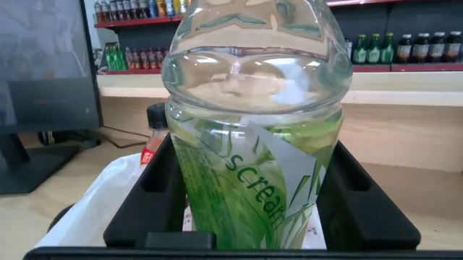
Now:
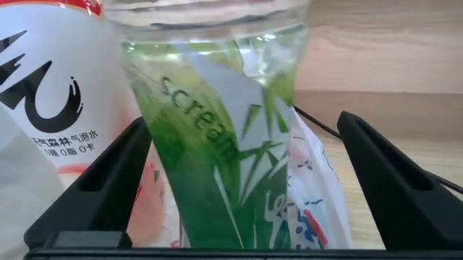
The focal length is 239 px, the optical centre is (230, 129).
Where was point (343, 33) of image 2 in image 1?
[343, 119]
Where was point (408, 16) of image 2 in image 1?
[392, 112]
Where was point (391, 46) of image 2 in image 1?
[382, 131]
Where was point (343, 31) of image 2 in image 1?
[343, 118]
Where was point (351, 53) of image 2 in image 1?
[351, 133]
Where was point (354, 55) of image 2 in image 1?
[353, 135]
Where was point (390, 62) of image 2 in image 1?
[382, 142]
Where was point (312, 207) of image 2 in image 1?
out of view
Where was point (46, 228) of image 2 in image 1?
on the gripper
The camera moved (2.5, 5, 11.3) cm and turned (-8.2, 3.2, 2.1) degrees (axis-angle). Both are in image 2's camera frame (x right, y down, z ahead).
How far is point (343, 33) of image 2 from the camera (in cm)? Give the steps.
In image 1: (343, 119)
Lens distortion: small
Corrected for the turn = (343, 119) rotated by (8.2, -3.2, -2.1) degrees = (328, 81)
Shift in y = 81 − 33 = 48 px
Pixels from centre = 81 − 129 = -48 px
Depth = (focal length × move down − pixels from centre × move ahead) ÷ shift = (239 × 5 − (-48) × 11.3) ÷ 48 = (1195 − (-542.4)) ÷ 48 = 1737.4 ÷ 48 = 36.2 cm
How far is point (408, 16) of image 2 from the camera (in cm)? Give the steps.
In image 1: (392, 112)
Lens distortion: small
Corrected for the turn = (392, 112) rotated by (8.2, -3.2, -2.1) degrees = (375, 73)
Shift in y = 73 − 16 = 57 px
Pixels from centre = 73 − 129 = -56 px
Depth = (focal length × move down − pixels from centre × move ahead) ÷ shift = (239 × 5 − (-56) × 11.3) ÷ 57 = (1195 − (-632.8)) ÷ 57 = 1827.8 ÷ 57 = 32.1 cm
